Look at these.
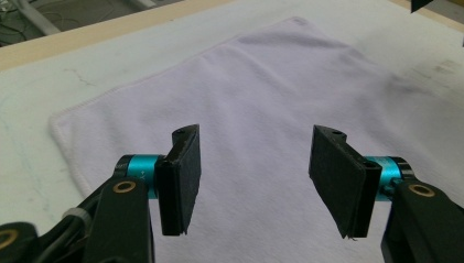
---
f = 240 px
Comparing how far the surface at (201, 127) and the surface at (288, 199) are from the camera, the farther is the surface at (201, 127).
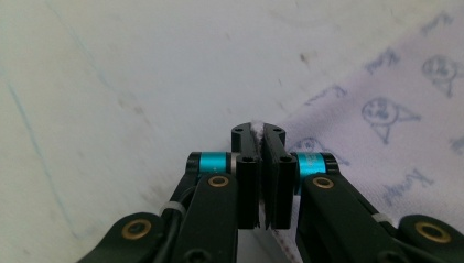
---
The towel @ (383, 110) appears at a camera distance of 14.0 centimeters.
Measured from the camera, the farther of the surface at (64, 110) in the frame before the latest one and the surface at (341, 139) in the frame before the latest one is the surface at (64, 110) in the frame before the latest one.
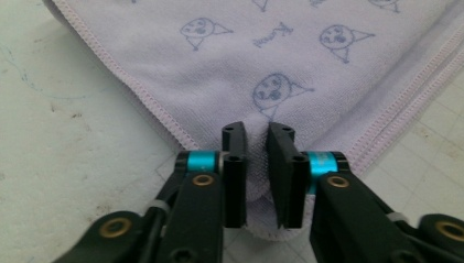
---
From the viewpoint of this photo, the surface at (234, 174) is 7.5 centimeters away.
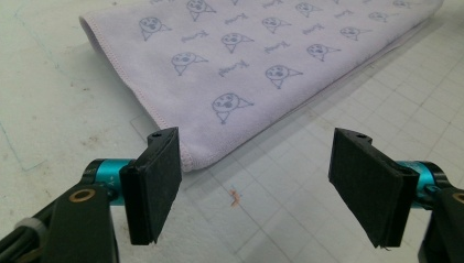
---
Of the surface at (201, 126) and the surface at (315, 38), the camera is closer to the surface at (201, 126).
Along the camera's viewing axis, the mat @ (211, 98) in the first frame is 24.4 centimeters out.
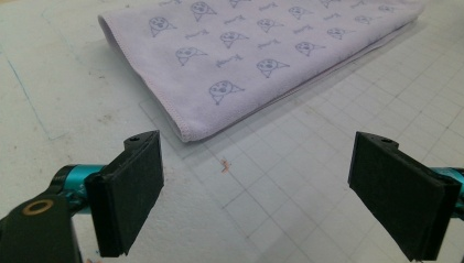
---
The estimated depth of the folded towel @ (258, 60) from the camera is 23.1 centimeters.
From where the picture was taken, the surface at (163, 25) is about 25.8 centimeters away.
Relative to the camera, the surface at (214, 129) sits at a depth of 18.6 centimeters.
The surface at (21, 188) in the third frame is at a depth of 10.9 centimeters.
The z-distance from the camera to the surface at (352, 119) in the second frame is 13.9 centimeters.
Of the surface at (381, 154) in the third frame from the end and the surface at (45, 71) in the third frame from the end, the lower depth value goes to the surface at (381, 154) in the third frame from the end.
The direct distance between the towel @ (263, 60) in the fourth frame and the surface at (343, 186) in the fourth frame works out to 14.1 centimeters.
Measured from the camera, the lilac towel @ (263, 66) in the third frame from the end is 12.5 centimeters away.
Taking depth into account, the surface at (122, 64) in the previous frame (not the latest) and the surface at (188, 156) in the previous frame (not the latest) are 10.5 centimeters apart.
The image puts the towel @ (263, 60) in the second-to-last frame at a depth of 20.8 centimeters.
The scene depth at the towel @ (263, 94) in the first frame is 25.7 centimeters.
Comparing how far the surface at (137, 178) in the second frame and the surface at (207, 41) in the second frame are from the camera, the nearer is the surface at (137, 178) in the second frame.
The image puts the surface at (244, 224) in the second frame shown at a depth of 8.4 centimeters.
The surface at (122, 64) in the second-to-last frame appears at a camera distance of 19.3 centimeters.
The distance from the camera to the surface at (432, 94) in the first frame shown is 29.0 centimeters.
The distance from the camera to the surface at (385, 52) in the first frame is 34.2 centimeters.
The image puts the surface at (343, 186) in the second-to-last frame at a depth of 9.5 centimeters.
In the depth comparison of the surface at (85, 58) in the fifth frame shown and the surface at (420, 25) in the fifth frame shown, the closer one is the surface at (85, 58) in the fifth frame shown.
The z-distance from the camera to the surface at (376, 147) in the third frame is 10.6 centimeters.
